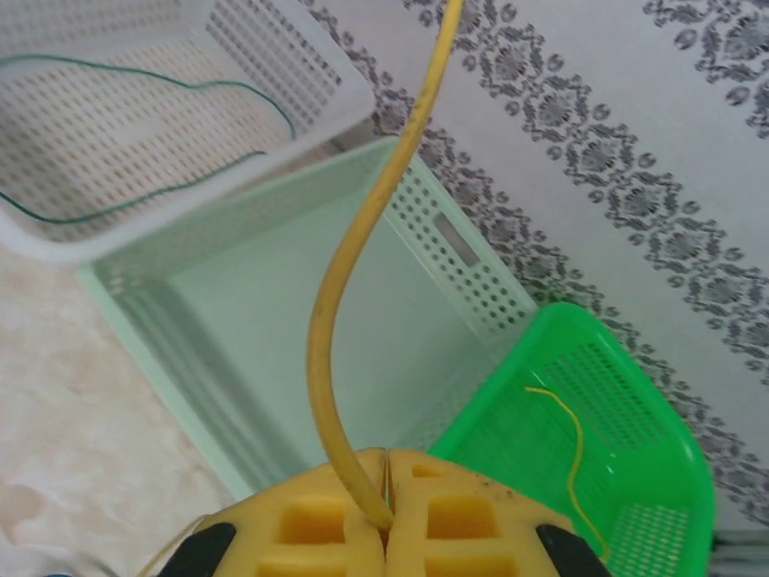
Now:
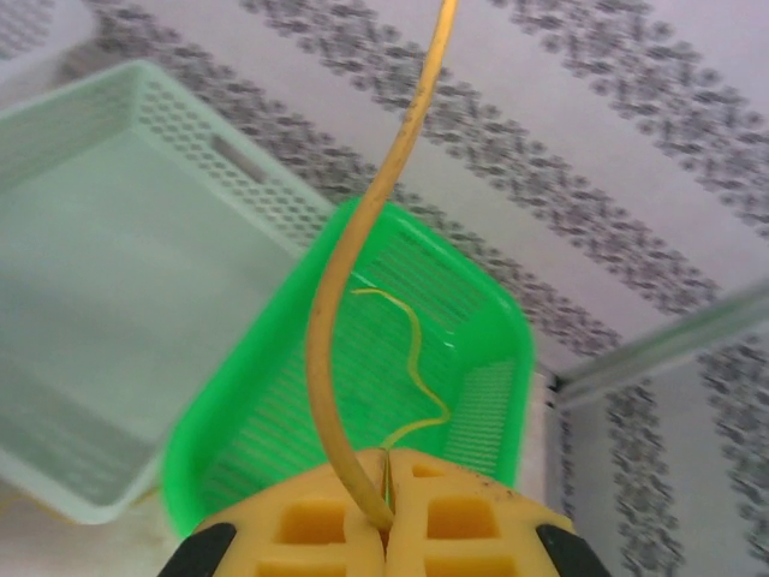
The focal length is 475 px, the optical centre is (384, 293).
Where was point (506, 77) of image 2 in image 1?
[765, 226]
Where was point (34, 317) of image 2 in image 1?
[263, 352]
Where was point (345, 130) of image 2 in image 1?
[562, 233]
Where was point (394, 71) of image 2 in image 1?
[637, 194]
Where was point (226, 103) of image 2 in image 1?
[454, 184]
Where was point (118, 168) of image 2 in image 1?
[347, 225]
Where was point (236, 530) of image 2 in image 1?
on the gripper
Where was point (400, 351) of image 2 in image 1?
[559, 462]
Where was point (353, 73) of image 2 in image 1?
[592, 187]
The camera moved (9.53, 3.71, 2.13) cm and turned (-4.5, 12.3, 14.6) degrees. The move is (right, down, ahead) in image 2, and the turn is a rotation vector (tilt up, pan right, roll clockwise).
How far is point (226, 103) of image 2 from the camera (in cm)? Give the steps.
Same point in image 1: (454, 184)
Lens distortion: small
Without the rotation = (454, 184) rotated by (4.5, -12.3, -14.6) degrees = (318, 143)
Parallax in x = 318 - 226 = 92 px
Pixels from centre = 318 - 384 = -66 px
Depth = (focal length × move right - pixels from centre × move ahead) / parallax = (475 × 9.53 - (-66) × 2.13) / 92 = (4526.75 - (-140.58)) / 92 = 4667.33 / 92 = 50.7 cm
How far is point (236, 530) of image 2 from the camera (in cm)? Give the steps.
Same point in image 1: it moves with the camera, so can't triangulate
Estimated depth ≈ 6.2 cm
